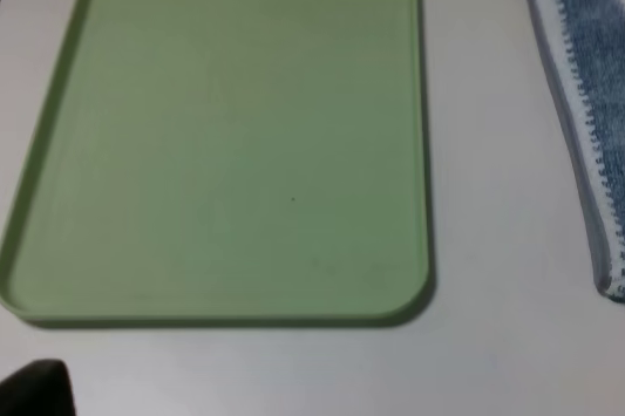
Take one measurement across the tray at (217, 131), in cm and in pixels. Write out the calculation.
Actual size ≈ 25.8 cm
Opposite edges: (36, 135), (423, 135)
Apparent size = 423 − 36 = 387 px
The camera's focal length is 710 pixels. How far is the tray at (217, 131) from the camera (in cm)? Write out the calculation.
Depth = focal length × actual size / apparent size = 710 × 25.8 / 387 = 47.3 cm
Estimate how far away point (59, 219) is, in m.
0.448
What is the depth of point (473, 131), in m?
0.474
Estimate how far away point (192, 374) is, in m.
0.394
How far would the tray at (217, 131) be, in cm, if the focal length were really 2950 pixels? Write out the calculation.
Depth = focal length × actual size / apparent size = 2950 × 25.8 / 387 = 196.7 cm
